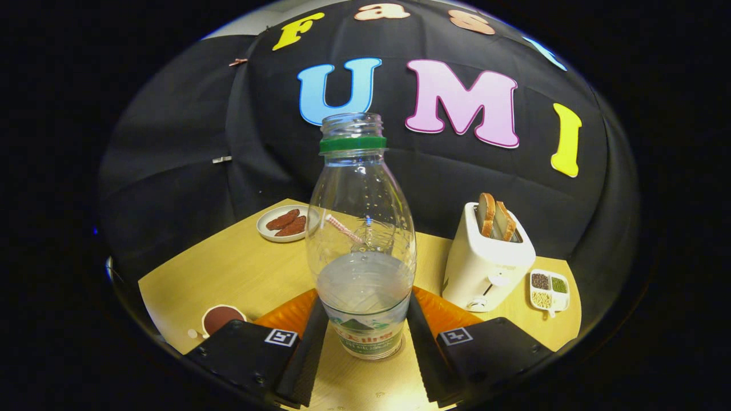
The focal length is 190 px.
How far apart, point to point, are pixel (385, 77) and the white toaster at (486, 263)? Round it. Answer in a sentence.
The estimated distance from the white toaster at (486, 263) to pixel (385, 77) is 60 cm.
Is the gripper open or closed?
It is open.
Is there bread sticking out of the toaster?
Yes, slices of bread are sticking out of the top of the toaster.
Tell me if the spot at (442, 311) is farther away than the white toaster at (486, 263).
no
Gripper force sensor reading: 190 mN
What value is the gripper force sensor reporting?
The gripper force sensor is reporting 190 mN.
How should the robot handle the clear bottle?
Grip it gently and keep it upright, because it has no cap on and the liquid could spill.
